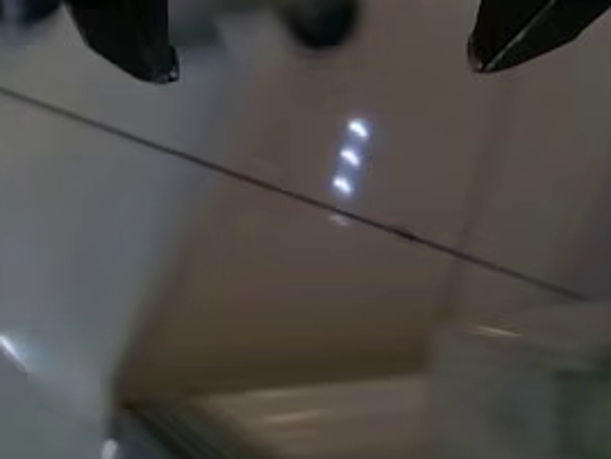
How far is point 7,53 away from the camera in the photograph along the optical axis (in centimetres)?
58.7

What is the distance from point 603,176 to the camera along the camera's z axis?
87.1cm

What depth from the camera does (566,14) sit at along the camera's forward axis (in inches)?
3.64

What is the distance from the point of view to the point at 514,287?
830 mm

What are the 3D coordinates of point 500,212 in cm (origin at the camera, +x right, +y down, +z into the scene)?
(17.3, -1.6, 81.7)

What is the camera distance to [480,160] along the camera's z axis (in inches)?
31.69

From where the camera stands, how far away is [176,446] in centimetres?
54.8

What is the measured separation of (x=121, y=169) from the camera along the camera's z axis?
0.63 meters

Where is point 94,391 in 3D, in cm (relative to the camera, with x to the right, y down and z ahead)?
(-15.0, 11.5, 63.8)

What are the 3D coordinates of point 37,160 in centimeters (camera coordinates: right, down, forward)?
(-18.3, -4.7, 60.2)

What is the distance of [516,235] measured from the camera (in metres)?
0.83

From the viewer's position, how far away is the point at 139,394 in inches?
25.99
